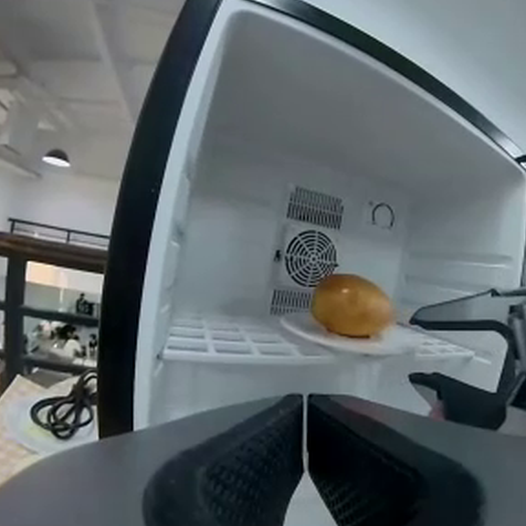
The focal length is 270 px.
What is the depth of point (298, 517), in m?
0.224
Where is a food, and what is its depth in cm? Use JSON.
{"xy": [353, 305], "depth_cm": 27.6}
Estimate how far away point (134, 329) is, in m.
0.134
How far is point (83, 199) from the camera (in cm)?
360.8
